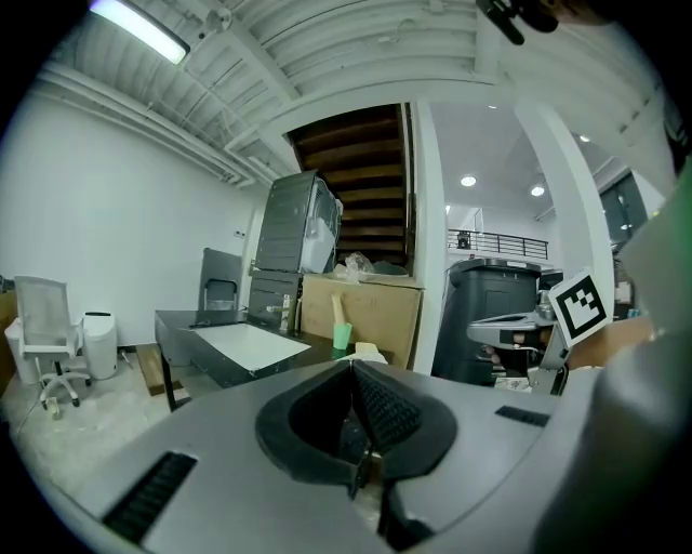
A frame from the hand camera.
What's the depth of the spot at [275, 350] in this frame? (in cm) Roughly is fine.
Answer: The spot at [275, 350] is at a depth of 50 cm.
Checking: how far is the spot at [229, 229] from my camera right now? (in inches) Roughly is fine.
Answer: Relative to the camera, the spot at [229, 229] sits at a depth of 86 in.
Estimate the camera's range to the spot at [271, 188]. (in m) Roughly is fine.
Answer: The distance between the lens and the spot at [271, 188] is 1.30 m.
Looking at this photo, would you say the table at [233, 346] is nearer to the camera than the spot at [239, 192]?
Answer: yep
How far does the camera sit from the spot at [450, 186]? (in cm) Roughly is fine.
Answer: Relative to the camera, the spot at [450, 186] sits at a depth of 426 cm.
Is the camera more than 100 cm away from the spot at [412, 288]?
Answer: nope
